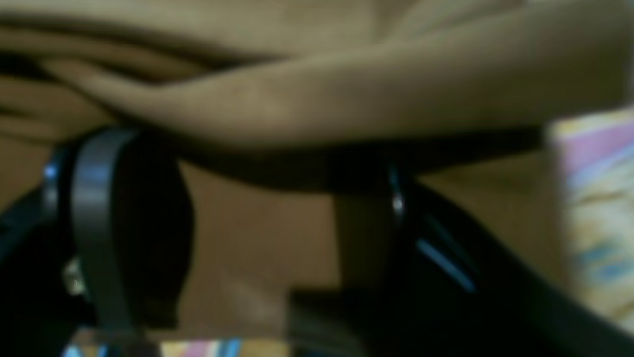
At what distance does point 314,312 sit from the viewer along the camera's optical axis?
4.20 inches

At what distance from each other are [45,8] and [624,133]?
5.78 inches

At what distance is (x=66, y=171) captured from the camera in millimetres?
78

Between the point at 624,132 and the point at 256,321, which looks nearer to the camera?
the point at 256,321

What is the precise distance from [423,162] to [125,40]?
6.9 cm

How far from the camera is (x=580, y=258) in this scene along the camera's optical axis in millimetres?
136

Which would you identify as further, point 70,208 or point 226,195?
point 226,195

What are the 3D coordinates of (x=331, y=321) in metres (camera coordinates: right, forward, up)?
(0.003, 0.107, -0.032)

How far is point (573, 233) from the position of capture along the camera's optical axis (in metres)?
0.135

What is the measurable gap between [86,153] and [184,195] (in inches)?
1.18

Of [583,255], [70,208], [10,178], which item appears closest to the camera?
[70,208]

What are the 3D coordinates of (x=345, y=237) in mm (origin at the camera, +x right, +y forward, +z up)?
(6, 108, -13)

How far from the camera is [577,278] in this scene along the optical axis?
13.4 cm

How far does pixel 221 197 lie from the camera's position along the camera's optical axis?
0.108 m

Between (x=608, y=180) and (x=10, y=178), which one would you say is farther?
(x=608, y=180)

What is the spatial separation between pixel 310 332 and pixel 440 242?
4.0 centimetres

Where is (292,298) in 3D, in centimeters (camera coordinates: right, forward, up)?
(-0.6, 10.7, -2.7)

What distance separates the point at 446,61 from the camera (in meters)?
0.084

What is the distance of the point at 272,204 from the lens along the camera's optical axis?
10.9 centimetres

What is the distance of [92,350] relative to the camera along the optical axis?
11.6 centimetres

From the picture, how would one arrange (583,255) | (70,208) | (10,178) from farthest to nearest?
1. (583,255)
2. (10,178)
3. (70,208)

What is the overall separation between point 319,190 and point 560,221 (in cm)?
6.2

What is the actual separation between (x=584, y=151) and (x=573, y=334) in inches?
3.59
